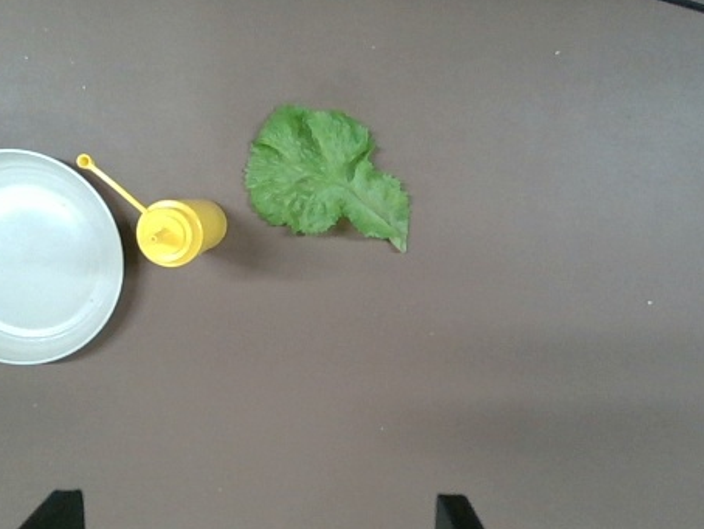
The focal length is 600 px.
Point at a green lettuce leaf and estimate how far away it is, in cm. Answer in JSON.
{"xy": [312, 177], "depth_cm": 54.8}
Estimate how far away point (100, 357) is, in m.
0.586
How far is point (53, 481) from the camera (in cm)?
60.5
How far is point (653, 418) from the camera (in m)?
0.585
